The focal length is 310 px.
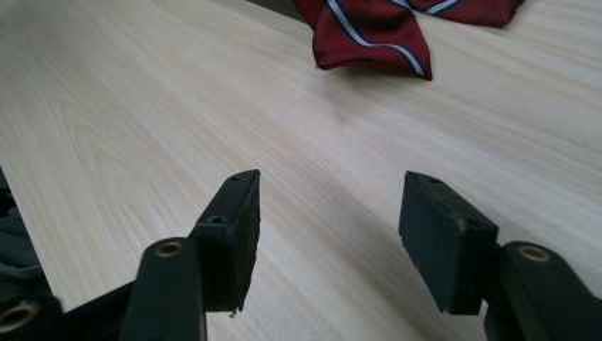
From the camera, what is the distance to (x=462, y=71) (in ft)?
0.510

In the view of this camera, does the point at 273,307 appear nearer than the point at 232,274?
No

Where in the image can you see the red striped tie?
[375, 27]

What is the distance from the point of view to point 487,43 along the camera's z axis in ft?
0.515

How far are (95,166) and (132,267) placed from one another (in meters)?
0.088

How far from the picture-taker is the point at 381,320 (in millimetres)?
125

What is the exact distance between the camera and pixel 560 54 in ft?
0.469

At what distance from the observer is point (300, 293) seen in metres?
0.140

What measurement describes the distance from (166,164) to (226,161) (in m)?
0.044

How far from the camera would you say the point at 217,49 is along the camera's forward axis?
0.735 ft

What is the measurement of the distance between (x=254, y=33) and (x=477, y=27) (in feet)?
0.457

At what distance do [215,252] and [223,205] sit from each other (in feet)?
0.043

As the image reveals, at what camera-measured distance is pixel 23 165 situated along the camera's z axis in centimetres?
24.6

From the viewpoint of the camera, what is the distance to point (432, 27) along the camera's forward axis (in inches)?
6.74

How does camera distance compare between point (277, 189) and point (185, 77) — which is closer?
point (277, 189)

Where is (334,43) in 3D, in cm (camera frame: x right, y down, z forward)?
(1.8, -6.7, 16.2)

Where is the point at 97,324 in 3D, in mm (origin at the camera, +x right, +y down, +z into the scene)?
(-42, 32, 63)

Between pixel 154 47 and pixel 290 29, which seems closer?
pixel 290 29
